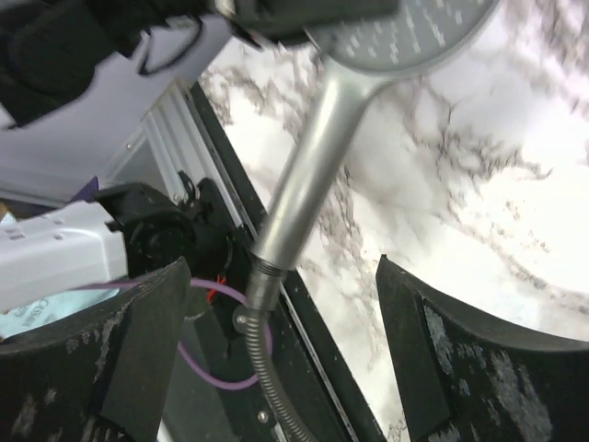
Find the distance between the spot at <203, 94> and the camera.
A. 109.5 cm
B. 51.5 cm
B. 51.5 cm
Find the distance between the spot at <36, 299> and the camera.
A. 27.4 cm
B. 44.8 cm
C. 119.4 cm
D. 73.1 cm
A. 27.4 cm
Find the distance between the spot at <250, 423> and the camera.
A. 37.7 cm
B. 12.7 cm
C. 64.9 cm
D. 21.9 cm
A. 37.7 cm
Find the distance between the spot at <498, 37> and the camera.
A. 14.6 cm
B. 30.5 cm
B. 30.5 cm
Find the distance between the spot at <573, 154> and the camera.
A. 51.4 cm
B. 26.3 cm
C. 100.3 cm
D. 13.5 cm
B. 26.3 cm
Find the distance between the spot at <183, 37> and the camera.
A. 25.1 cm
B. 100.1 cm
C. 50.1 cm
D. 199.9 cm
C. 50.1 cm
